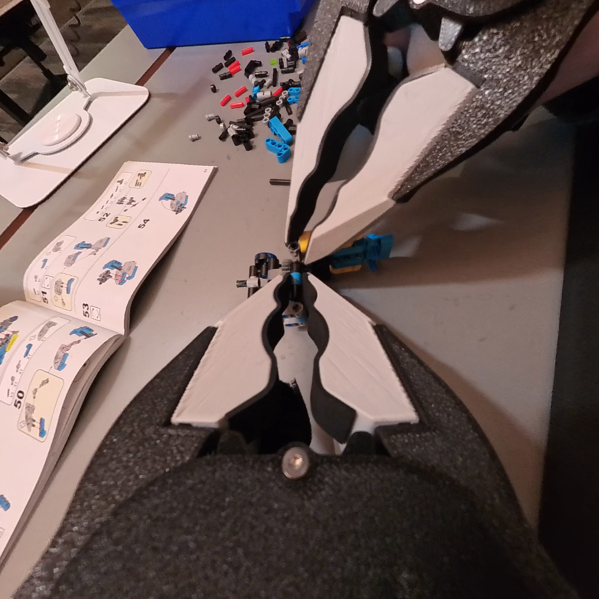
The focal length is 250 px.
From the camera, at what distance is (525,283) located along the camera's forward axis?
15.7 centimetres

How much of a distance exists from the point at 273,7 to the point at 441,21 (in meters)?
0.34

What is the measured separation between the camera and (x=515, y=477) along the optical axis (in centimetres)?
12.4

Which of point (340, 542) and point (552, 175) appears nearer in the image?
point (340, 542)

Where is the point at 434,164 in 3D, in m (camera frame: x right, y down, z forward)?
(0.049, -0.050, 0.092)

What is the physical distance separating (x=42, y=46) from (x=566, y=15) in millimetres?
3908

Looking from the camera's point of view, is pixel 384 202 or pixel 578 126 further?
pixel 578 126

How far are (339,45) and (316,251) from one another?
0.09 metres

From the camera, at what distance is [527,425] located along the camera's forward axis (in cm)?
13.1

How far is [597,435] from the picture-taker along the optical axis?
11.2cm

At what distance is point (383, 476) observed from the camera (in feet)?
0.16

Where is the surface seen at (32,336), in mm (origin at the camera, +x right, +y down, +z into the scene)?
(-208, 29, 197)

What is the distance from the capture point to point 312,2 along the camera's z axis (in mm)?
337

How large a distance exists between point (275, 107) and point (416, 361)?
30.5 centimetres

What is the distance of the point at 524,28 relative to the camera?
7.1 centimetres

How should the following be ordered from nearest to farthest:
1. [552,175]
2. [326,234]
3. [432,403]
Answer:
1. [432,403]
2. [326,234]
3. [552,175]

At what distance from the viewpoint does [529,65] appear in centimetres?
7.2

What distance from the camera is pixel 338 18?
102mm

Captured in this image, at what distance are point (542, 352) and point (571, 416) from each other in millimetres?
34

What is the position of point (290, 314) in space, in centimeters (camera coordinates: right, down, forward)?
(-0.5, 0.9, 14.8)

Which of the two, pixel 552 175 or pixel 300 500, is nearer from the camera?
pixel 300 500

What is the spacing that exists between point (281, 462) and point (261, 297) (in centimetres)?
7.0

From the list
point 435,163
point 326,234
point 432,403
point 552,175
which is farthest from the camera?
point 552,175
